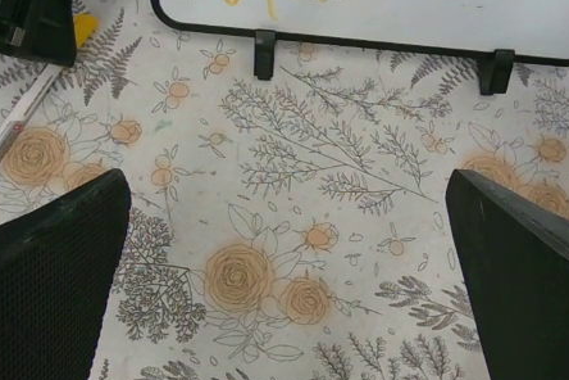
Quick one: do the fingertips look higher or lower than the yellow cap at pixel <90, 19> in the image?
The fingertips are lower in the image.
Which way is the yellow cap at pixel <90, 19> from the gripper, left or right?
The answer is left.
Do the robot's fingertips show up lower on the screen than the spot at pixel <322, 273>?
No.
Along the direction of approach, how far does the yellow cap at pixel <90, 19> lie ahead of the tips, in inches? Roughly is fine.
It's 8 inches.
